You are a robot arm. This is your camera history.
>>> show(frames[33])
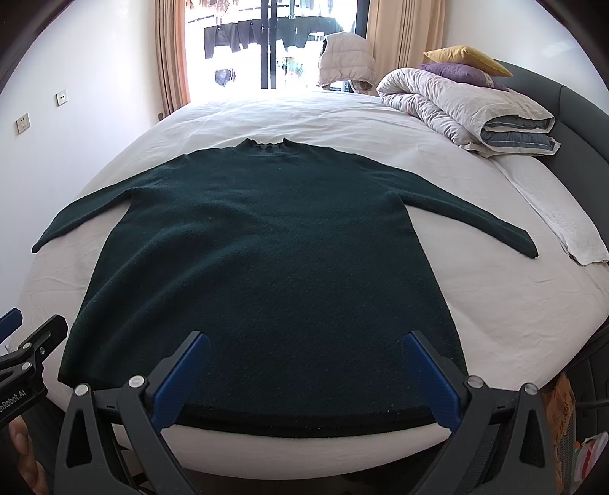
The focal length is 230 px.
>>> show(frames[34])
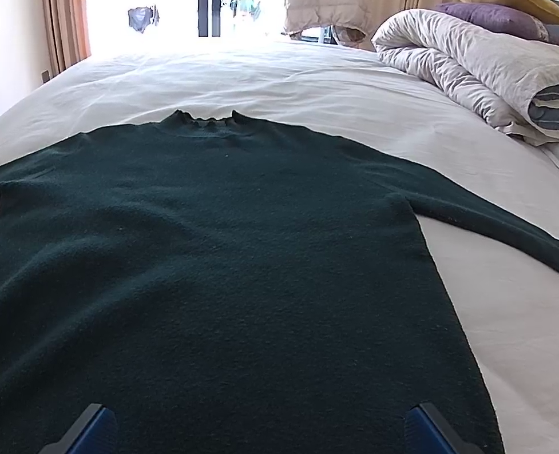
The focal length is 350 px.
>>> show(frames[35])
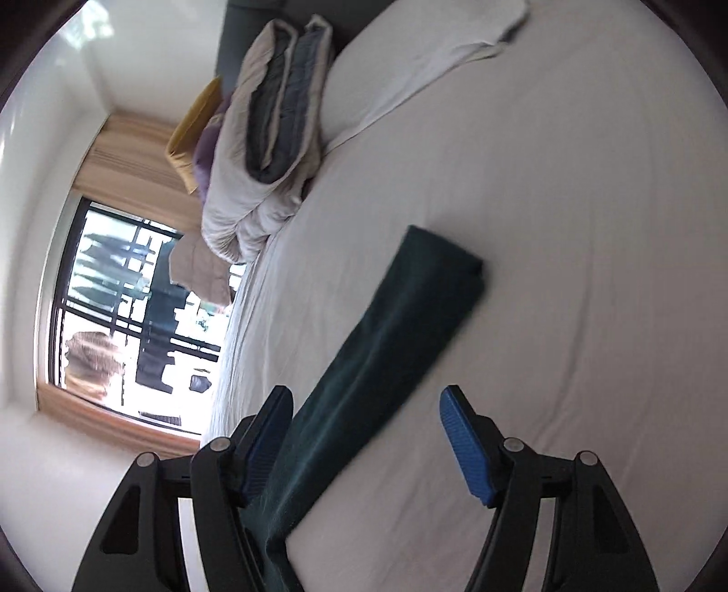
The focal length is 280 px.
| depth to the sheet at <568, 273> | 11.4cm |
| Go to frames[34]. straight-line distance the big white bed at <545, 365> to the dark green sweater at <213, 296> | 31.2cm |
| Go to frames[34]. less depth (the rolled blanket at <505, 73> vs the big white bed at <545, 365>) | The big white bed |
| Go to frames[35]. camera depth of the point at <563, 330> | 11.0cm |
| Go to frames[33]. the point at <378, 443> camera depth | 15.2cm |
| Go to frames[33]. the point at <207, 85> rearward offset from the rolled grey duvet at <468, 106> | 188.9cm |
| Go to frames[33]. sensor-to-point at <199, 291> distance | 22.6cm |
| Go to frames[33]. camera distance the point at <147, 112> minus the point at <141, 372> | 153.1cm |
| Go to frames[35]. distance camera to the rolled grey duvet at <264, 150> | 57.1cm |
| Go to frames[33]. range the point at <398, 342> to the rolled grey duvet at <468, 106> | 96.7cm |
